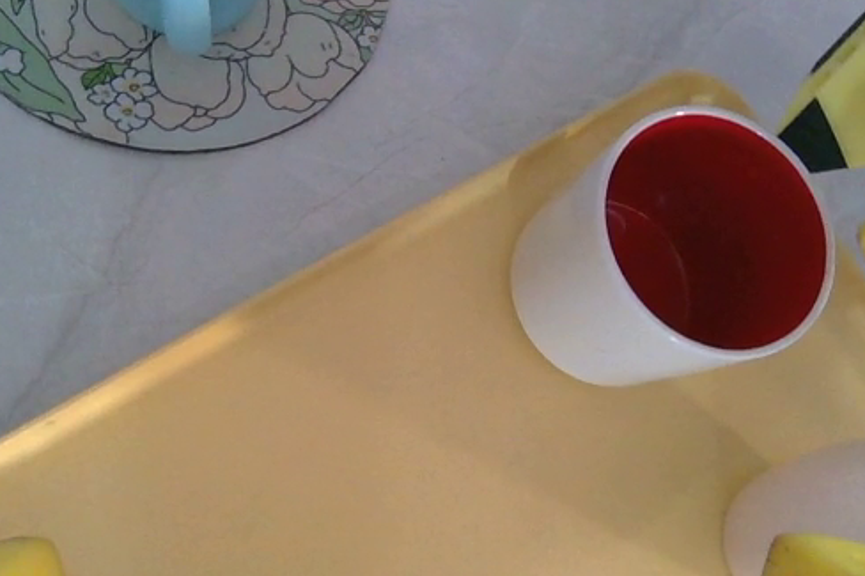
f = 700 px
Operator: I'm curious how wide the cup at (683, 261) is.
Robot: 10.8 centimetres
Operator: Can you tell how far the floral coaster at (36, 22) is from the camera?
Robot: 26.9 centimetres
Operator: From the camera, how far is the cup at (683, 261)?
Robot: 29.2 centimetres
